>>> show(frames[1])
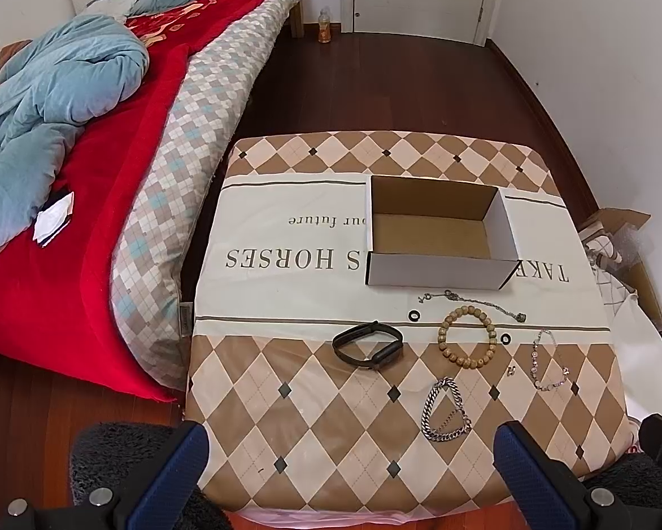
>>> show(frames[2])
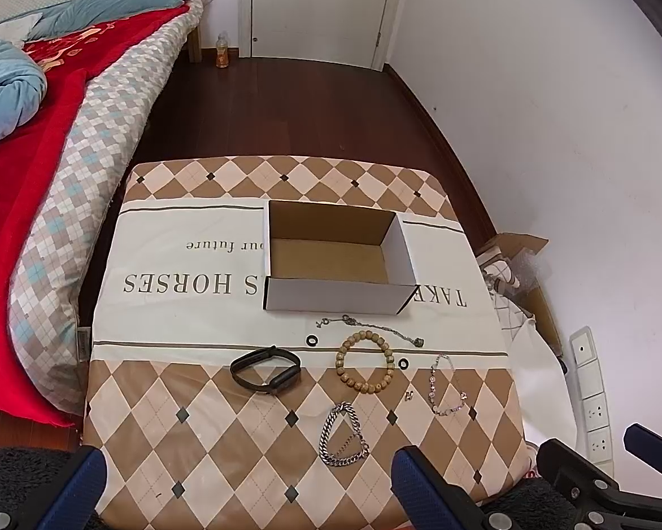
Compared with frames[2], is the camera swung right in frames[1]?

no

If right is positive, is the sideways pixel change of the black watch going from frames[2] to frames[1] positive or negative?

positive

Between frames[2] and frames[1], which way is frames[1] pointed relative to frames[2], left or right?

left

